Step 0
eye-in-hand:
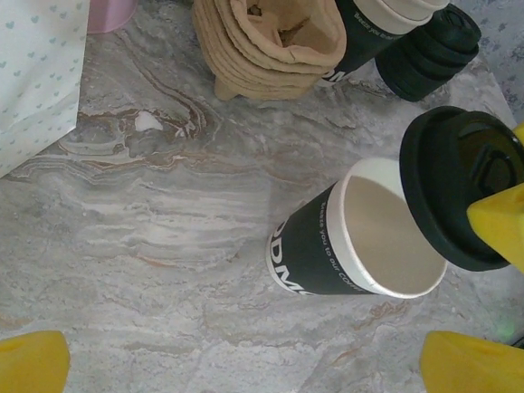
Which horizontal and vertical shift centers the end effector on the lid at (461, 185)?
right by 97 millimeters, up by 17 millimeters
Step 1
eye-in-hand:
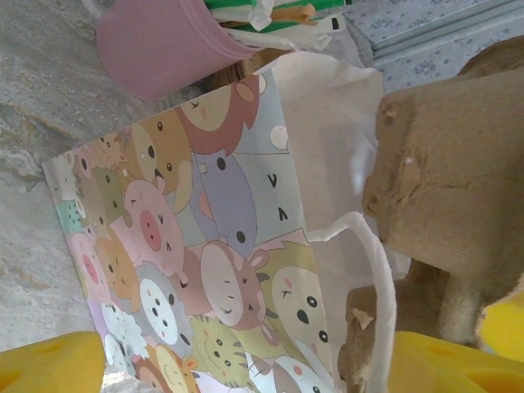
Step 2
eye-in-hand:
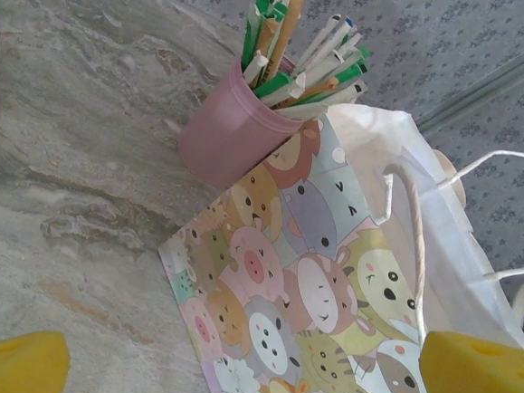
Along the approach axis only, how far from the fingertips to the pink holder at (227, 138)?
342 millimeters
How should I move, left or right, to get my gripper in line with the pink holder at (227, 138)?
left
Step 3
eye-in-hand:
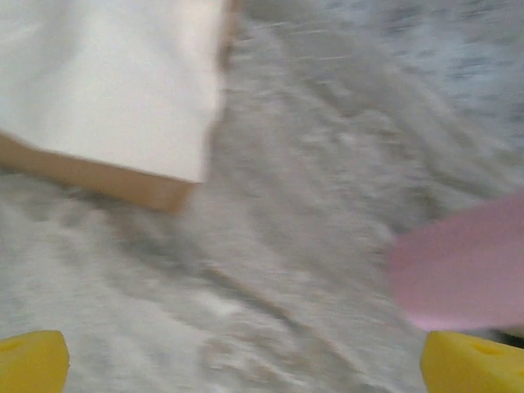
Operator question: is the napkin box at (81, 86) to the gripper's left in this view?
yes
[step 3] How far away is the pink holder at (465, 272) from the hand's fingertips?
252 millimeters
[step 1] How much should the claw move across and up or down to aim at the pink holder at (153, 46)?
left by 81 millimeters, up by 75 millimeters
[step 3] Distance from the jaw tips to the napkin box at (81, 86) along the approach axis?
155 millimeters
